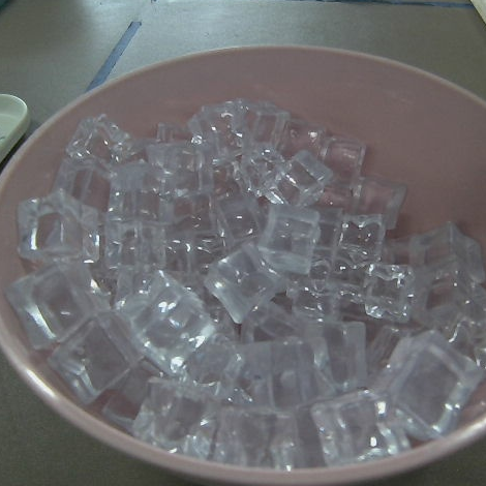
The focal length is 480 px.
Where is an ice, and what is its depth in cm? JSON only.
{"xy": [85, 369], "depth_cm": 14.6}
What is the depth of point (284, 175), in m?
0.223
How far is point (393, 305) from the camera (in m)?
0.188
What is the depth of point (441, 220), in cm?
22.7
